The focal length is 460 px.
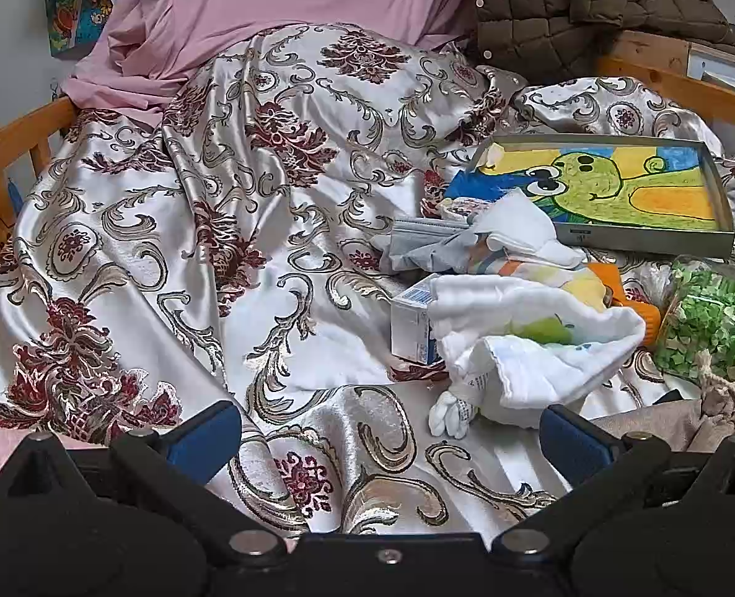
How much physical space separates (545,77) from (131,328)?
986mm

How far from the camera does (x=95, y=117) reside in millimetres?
704

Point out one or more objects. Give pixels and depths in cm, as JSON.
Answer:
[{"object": "grey drawstring pouch", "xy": [664, 418], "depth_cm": 25.4}, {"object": "frog drawing", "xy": [615, 186], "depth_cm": 56.2}, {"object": "small box", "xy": [413, 329], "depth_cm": 36.5}, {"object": "patterned bedspread", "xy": [137, 254], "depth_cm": 37.8}, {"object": "crumpled white cloth", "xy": [534, 341], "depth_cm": 25.6}]

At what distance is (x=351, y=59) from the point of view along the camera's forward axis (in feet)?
2.615

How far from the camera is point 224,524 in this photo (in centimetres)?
6.3

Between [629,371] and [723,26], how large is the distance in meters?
0.988

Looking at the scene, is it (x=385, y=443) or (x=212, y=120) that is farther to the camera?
(x=212, y=120)

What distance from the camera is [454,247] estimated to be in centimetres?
42.9

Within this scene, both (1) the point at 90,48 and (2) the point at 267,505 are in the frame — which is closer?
(2) the point at 267,505

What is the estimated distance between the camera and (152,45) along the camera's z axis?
764 mm

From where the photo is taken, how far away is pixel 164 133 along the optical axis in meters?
0.673

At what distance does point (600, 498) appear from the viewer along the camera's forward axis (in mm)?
67

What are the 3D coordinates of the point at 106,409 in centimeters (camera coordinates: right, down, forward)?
(-15.4, 6.5, 23.5)

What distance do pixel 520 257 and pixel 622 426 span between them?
0.143 metres

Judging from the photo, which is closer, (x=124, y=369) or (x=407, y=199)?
(x=124, y=369)

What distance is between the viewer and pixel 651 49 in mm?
703

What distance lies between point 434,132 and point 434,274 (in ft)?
1.423

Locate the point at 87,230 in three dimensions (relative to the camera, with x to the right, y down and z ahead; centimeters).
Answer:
(-25.5, -6.1, 35.8)
